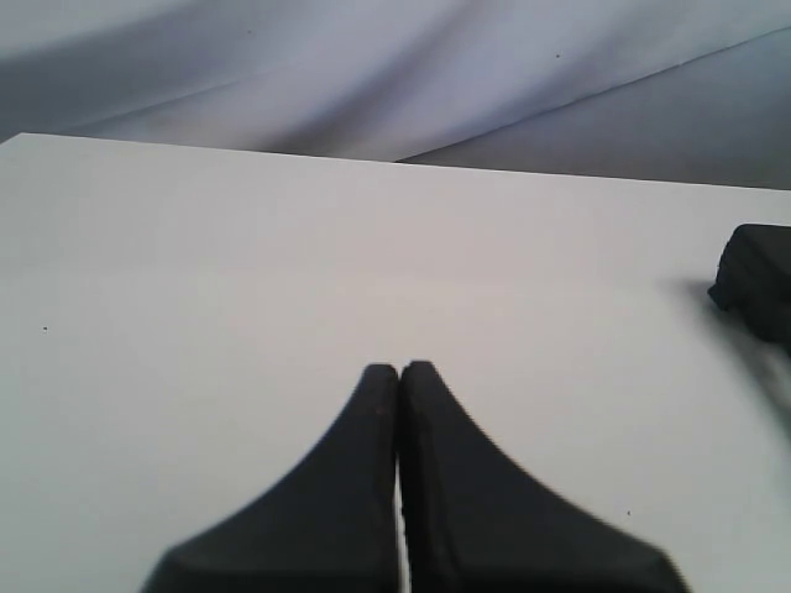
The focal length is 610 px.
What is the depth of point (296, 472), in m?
0.077
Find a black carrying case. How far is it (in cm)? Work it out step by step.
Pixel: (758, 274)
Edge pixels: (749, 224), (749, 329)
Size in the image = 329 - 224 = 105 px
Real size: about 7.8 cm
Depth = focal length * real size / size in the image = 610 * 7.8 / 105 = 45.3 cm
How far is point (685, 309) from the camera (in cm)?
47.3
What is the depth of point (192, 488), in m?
0.316
